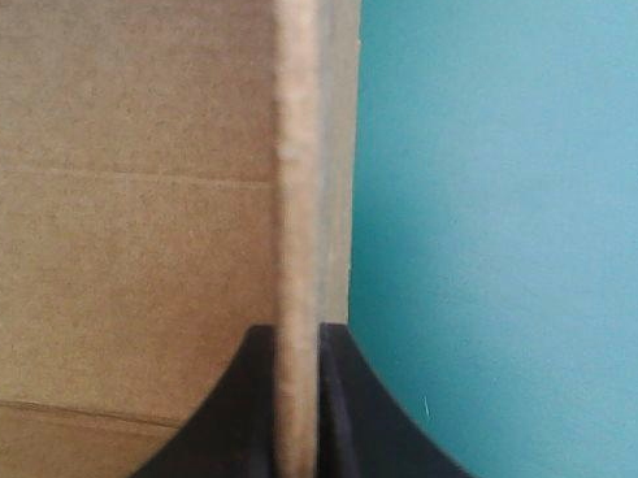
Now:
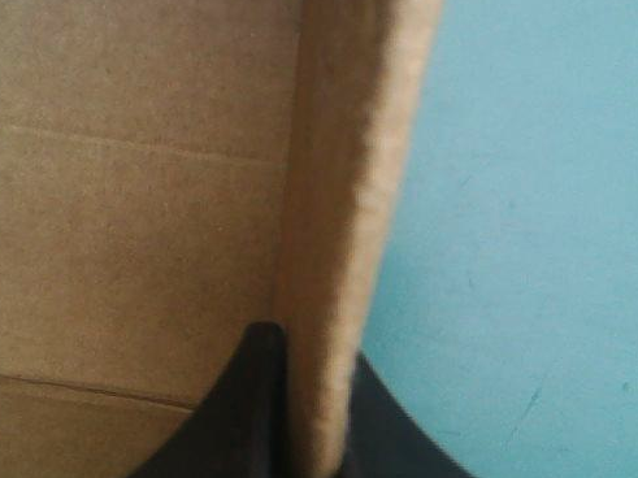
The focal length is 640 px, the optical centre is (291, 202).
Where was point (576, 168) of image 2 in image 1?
[515, 314]
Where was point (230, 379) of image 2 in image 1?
on the gripper
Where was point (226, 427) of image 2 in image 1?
on the gripper
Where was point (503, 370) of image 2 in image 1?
out of view
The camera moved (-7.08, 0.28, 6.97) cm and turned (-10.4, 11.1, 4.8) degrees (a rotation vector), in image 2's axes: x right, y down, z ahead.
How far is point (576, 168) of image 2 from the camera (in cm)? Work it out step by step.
Same point in image 1: (515, 314)
Lens distortion: small
Without the rotation = (515, 314) rotated by (10.4, -11.1, -4.8) degrees = (384, 181)
Parallax in x = 384 − 576 = -192 px
Pixels from centre = 384 − 291 = 93 px
Depth = (focal length × move right − pixels from centre × move ahead) / parallax = (640 × (-7.08) − 93 × 6.97) / (-192) = (-4531.2 − 648.21) / (-192) = -5179.41 / (-192) = 27.0 cm
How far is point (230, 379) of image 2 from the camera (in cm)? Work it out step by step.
Same point in image 1: it moves with the camera, so can't triangulate
Estimated depth ≈ 9.6 cm
